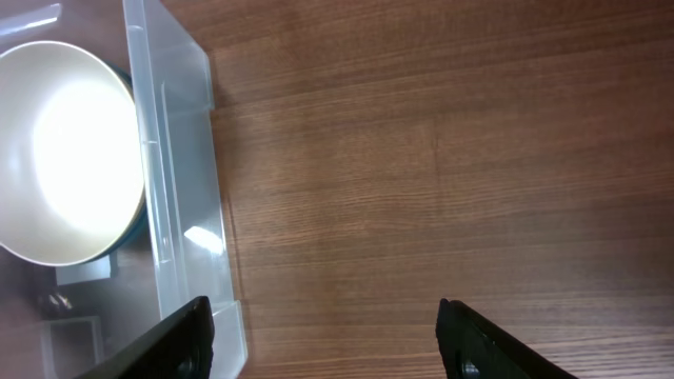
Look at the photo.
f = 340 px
Relative to the gripper, the cream bowl @ (62,147) is on the left.
